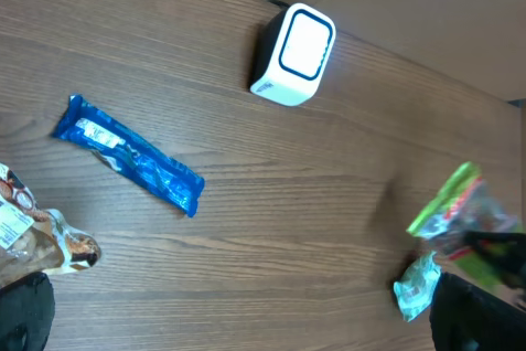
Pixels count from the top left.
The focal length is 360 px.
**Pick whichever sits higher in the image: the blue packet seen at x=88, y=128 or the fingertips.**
the blue packet seen at x=88, y=128

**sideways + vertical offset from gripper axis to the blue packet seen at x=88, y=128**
left 16.5 cm, down 6.5 cm

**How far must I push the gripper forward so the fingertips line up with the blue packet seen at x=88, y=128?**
approx. 30.5 cm

